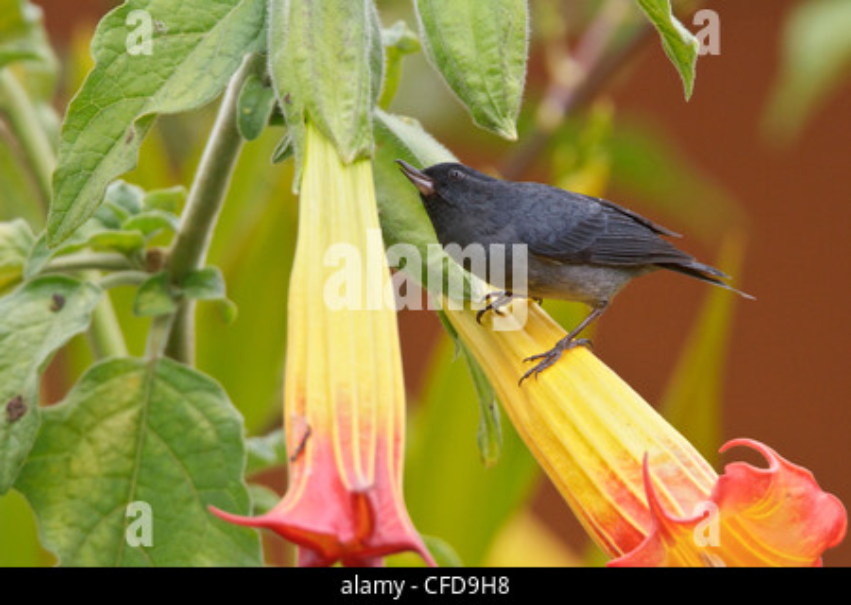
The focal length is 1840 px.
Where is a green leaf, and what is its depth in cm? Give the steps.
Position in the image: (144, 466)
Edges: (34, 447), (246, 492)
Size in pixels = sqrt((246 - 34)**2 + (492 - 447)**2) = 217 px
Actual size ~ 8.1 cm
Depth = focal length * actual size / size in pixels = 1840 * 8.1 / 217 = 68.7 cm
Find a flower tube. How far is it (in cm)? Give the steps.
Position in the image: (343, 377)
Edges: (309, 123), (347, 562)
Size in pixels = sqrt((347 - 309)**2 + (562 - 123)**2) = 441 px
Actual size ~ 13.2 cm
Depth = focal length * actual size / size in pixels = 1840 * 13.2 / 441 = 55.1 cm
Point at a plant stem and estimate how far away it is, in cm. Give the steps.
Position in the image: (207, 207)
Edges: (169, 354), (252, 55)
Size in pixels = sqrt((252 - 169)**2 + (354 - 55)**2) = 310 px
Actual size ~ 11.3 cm
Depth = focal length * actual size / size in pixels = 1840 * 11.3 / 310 = 67.1 cm
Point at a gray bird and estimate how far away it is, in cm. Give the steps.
Position in the image: (553, 241)
Edges: (398, 161), (749, 297)
Size in pixels = sqrt((749 - 398)**2 + (297 - 161)**2) = 376 px
Actual size ~ 14.1 cm
Depth = focal length * actual size / size in pixels = 1840 * 14.1 / 376 = 69.0 cm
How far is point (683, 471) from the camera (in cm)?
60.0
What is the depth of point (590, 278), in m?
0.707
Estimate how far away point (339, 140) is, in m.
0.592
